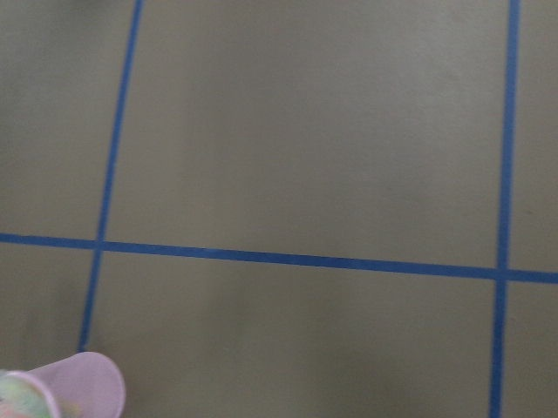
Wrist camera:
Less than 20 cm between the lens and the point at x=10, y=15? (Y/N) N
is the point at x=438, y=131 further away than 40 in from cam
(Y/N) N
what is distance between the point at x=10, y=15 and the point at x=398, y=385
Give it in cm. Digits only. 61.7
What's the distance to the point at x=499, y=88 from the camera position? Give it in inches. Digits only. 14.9
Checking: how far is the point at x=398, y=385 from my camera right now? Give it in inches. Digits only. 14.1
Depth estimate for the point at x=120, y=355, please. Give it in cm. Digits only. 40.9
